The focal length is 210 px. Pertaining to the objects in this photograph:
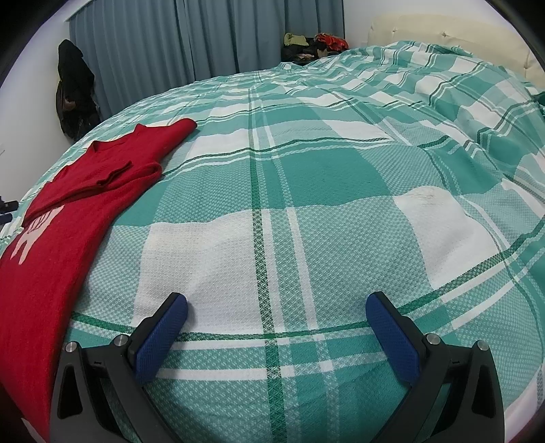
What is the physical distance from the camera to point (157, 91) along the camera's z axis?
1630 millimetres

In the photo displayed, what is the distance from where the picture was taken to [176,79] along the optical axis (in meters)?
1.597

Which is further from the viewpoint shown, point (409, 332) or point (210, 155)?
point (210, 155)

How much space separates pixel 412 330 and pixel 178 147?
0.964ft

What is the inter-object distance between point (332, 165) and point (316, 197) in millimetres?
42

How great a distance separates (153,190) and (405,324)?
199 mm

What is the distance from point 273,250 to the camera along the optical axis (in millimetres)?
108

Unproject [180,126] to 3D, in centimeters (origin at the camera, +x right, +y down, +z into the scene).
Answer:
(-13.9, -15.7, 25.3)

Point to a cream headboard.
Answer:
(453, 37)

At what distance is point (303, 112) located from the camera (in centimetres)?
27.2

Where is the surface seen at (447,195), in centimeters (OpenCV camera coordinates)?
(13.1, -3.0, 12.0)

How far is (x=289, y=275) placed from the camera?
0.323ft

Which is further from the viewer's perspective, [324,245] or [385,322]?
[324,245]

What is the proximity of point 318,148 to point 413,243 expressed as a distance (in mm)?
118

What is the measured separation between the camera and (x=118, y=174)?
178mm

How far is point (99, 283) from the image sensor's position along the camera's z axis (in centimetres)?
9.7

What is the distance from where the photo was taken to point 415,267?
3.64 inches

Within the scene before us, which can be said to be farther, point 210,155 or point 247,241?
point 210,155
